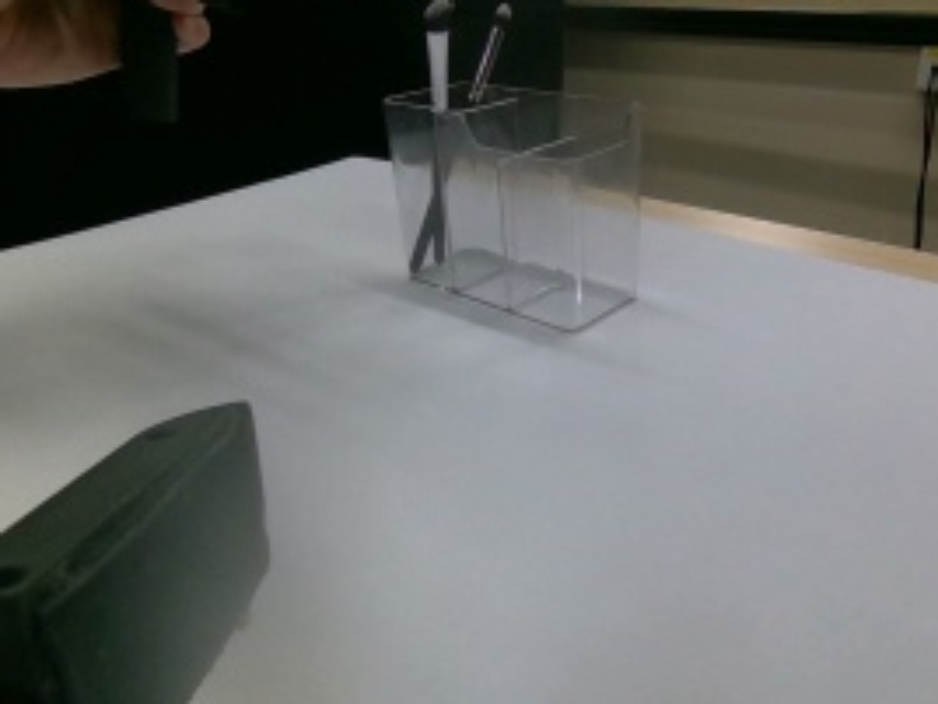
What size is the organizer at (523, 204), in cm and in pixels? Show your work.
Real span ≈ 12.0 cm
Opposite edges: (506, 308), (515, 87)
Apparent span = √((515 - 506)² + (308 - 87)²) = 221 px
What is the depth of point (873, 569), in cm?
23.0
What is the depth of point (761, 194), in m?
1.572
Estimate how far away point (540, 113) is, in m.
0.399
